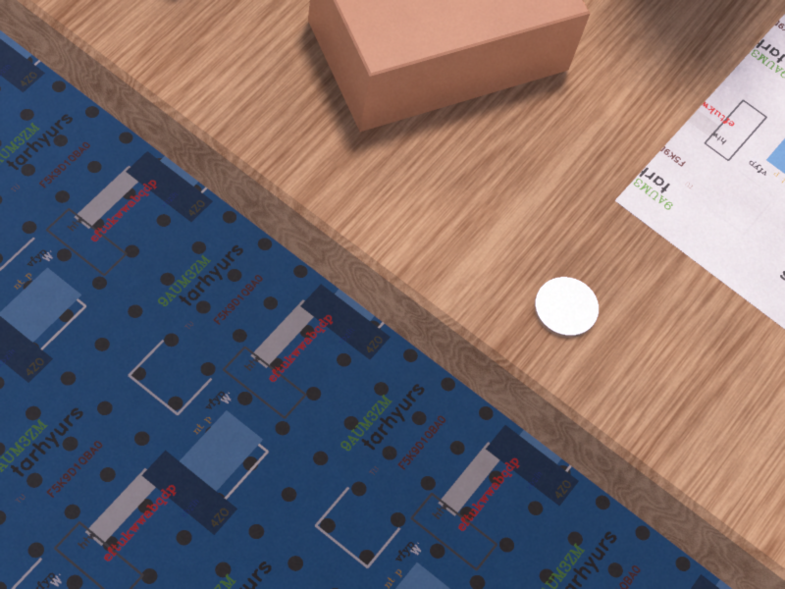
**Question:** Which has more distance from the camera: point 179,328 or the coin @ 566,307?
**Answer:** point 179,328

**Question:** Distance of point 325,24 from the lens, in centimeters?
**Answer:** 45.3 centimeters

**Question:** Is point 33,587 less than 200 centimeters away from where the picture was taken?
**Answer:** yes

**Question:** Point 307,482 or point 706,150, farther from camera?
**Answer:** point 307,482

**Question:** What is the distance between the camera and point 367,17, in centimeters?
**Answer:** 43.6 centimeters

**Question:** what is distance of point 701,127 to the camera
Give it in centimeters.
**Answer:** 47.0 centimeters

